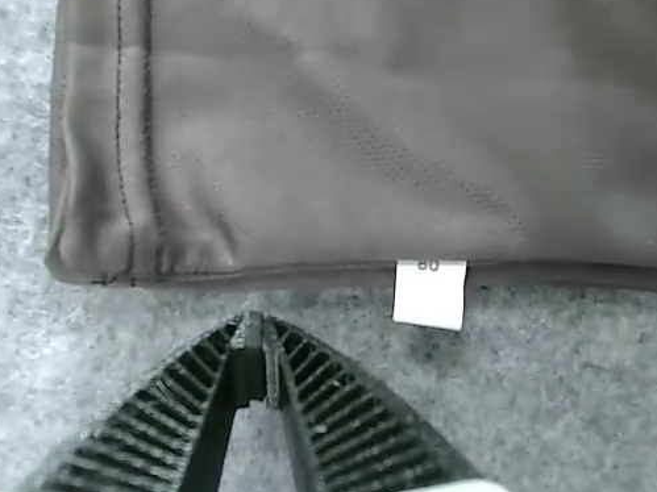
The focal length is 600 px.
Guess how far the white tag @ column 429, row 296 is from the lens. I need it in mm. Leave out the unit.
Answer:
128
Along the viewing direction, how far away is point column 643, row 130? I need it in mm. Leave out the unit.
Answer:
144
Point column 137, row 212 — depth? I need it in mm. Leave out the unit.
Answer:
128
